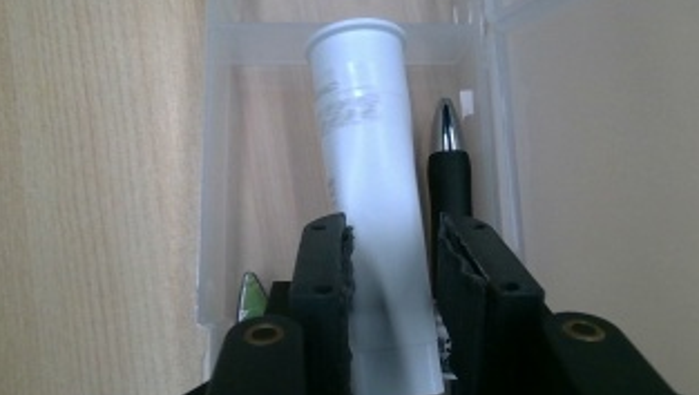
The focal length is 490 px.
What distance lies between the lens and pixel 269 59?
14.4 cm

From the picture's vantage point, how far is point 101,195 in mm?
133

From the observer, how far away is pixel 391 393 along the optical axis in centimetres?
8.7

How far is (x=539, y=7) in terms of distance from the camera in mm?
151

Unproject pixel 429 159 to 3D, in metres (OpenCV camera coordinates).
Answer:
(0.022, -0.010, 0.135)

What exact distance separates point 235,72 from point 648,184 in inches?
4.94

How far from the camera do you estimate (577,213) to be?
13.9 centimetres

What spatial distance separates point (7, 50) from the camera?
5.54 inches

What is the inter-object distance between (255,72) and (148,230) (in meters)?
0.054

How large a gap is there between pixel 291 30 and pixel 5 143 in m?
0.086

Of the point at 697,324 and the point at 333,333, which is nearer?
the point at 333,333

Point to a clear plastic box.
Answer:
[215,175]

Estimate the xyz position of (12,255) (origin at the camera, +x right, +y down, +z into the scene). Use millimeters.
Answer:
(-90, 16, 128)

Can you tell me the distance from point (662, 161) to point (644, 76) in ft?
0.089

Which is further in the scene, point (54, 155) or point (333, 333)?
point (54, 155)

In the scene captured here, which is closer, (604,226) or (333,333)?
(333,333)

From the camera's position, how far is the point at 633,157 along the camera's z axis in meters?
0.144

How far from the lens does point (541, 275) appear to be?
135 millimetres
